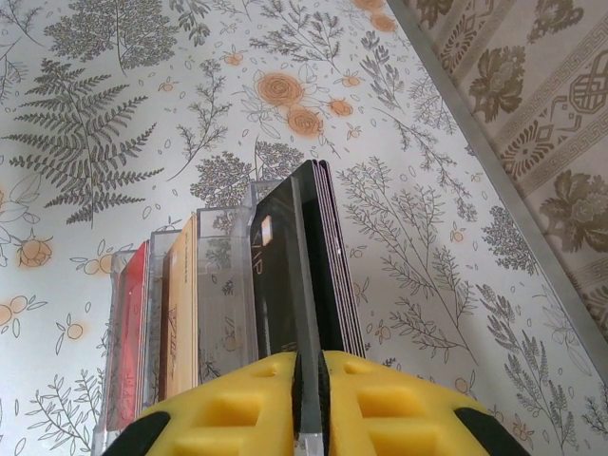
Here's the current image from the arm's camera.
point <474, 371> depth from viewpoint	9 inches
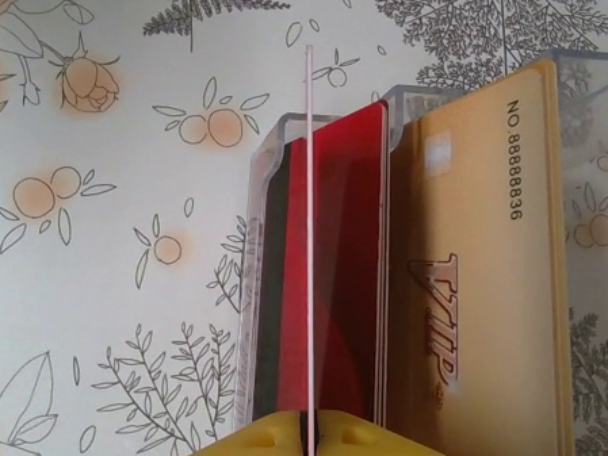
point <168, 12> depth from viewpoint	7 inches
